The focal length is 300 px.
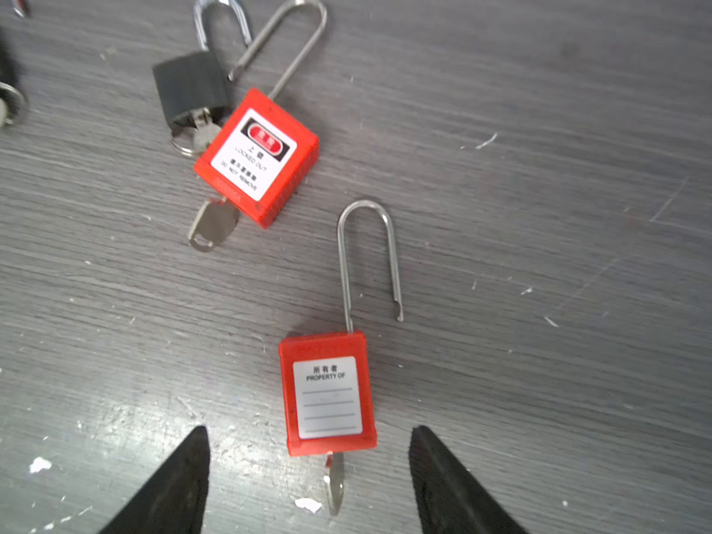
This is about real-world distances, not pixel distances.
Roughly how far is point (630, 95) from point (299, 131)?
6.69 inches

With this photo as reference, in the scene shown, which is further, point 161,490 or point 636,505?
point 636,505

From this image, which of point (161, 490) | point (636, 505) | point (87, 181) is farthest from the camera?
point (636, 505)

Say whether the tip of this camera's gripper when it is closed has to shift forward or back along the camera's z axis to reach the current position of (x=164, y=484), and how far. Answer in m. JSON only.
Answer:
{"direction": "back", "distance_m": 0.030}

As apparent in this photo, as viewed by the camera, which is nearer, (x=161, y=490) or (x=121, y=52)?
(x=161, y=490)

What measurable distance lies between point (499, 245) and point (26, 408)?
0.826 ft

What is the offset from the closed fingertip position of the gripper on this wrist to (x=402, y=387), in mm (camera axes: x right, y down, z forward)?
(37, 5, 60)

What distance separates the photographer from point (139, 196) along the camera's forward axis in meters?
0.14

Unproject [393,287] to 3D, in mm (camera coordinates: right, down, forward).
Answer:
(17, 10, 154)

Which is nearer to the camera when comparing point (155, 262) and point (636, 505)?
point (155, 262)

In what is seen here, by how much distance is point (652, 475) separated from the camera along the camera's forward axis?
165mm

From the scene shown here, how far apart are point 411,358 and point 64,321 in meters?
0.18

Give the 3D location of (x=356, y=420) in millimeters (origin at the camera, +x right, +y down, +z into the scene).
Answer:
(-1, 60, 126)

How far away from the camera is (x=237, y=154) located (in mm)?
128

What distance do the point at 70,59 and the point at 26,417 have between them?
0.18 meters

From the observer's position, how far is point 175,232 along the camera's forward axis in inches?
5.58

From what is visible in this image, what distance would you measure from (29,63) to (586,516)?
354mm

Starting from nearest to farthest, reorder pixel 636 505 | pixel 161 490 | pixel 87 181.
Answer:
1. pixel 161 490
2. pixel 87 181
3. pixel 636 505

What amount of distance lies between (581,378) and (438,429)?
74 millimetres

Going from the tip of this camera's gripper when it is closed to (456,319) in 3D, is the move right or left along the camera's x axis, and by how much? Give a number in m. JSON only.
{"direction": "right", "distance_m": 0.064}

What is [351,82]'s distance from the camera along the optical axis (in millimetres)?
157

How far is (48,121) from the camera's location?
136 mm

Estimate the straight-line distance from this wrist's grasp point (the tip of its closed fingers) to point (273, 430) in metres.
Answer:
0.06

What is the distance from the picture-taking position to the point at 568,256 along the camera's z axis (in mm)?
166

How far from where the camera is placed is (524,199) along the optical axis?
0.17m

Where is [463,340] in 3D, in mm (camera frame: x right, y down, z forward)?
(51, 34, 157)

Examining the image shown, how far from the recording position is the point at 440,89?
16.3cm
